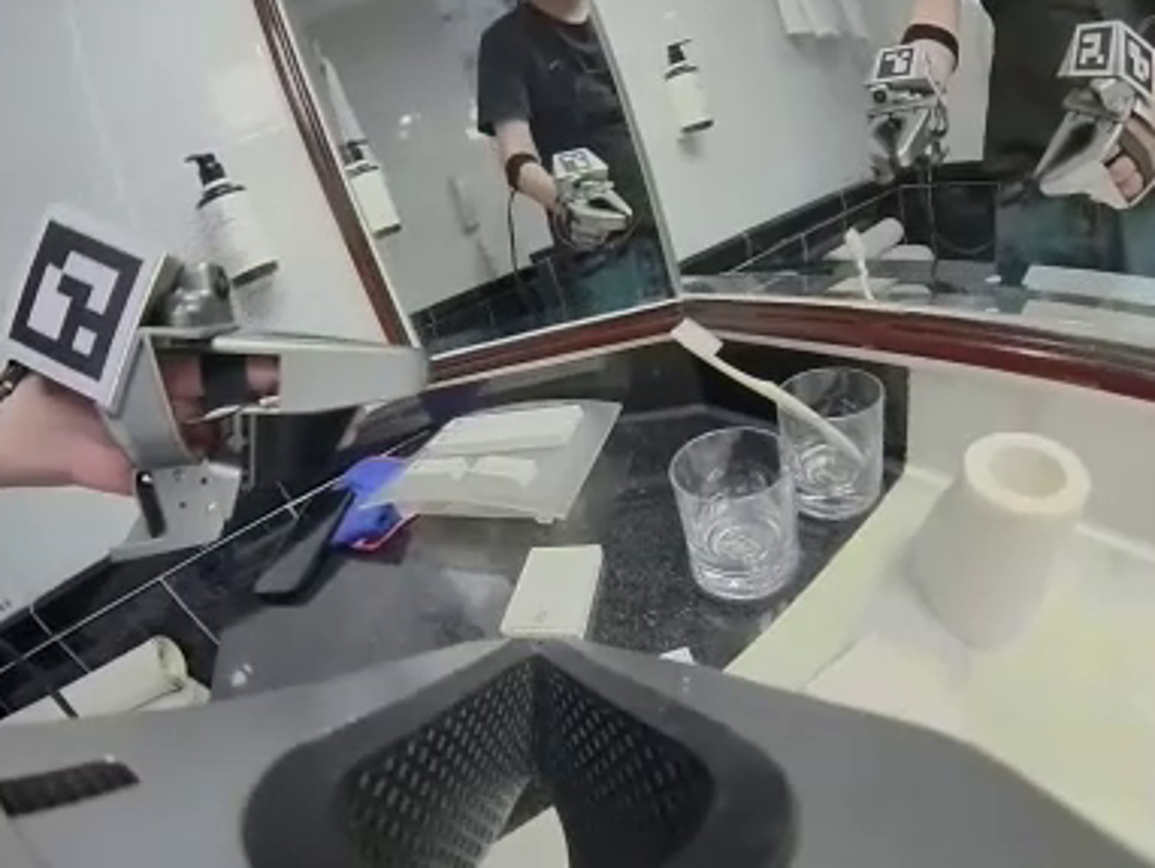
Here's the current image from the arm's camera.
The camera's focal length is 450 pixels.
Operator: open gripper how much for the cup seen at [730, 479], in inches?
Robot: 2.7 in
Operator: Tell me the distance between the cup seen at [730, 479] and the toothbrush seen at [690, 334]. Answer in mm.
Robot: 105 mm
